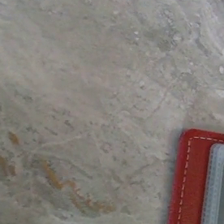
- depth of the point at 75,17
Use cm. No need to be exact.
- 12 cm
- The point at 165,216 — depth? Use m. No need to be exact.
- 0.13 m
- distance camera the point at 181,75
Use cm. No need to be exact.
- 13 cm
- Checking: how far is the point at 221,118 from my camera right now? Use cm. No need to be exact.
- 14 cm
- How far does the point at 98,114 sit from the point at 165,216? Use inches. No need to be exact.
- 2 in
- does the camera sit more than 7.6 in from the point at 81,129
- no
